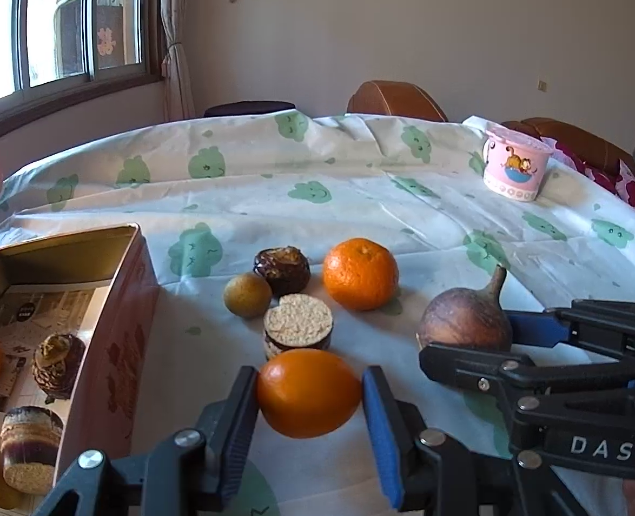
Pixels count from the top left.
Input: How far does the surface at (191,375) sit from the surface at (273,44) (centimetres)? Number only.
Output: 251.5
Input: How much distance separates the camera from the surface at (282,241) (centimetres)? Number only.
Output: 25.8
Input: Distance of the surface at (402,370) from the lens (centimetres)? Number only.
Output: 16.0
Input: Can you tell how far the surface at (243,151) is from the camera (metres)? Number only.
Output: 0.379
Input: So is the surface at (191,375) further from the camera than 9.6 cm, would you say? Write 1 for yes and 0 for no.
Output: 1
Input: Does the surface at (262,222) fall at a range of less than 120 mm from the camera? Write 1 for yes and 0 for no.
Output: 0
